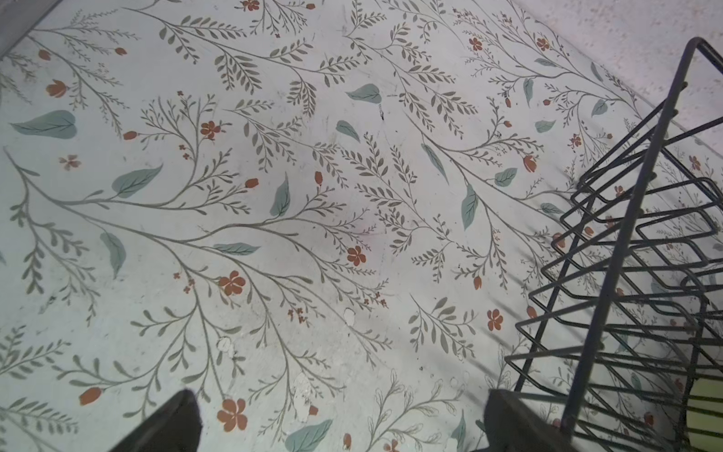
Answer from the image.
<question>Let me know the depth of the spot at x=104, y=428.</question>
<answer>That's 6.4 in.</answer>
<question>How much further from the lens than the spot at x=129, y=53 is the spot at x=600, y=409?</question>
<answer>By about 2.1 in.</answer>
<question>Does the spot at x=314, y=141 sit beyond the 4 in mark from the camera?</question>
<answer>Yes</answer>
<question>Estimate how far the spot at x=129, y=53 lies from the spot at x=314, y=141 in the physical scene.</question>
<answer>5.6 in</answer>
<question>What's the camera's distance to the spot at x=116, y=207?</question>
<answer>That's 7.5 in.</answer>
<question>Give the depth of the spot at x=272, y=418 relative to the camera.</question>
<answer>7.5 in, roughly.</answer>
